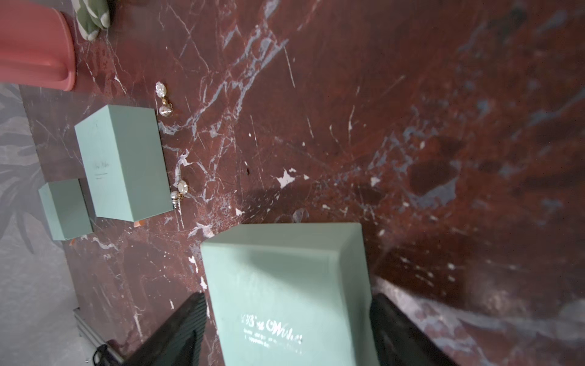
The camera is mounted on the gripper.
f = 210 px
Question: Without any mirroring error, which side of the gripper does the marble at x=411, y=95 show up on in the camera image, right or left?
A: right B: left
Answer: A: right

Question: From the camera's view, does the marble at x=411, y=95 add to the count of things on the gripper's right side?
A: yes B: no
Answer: A: yes

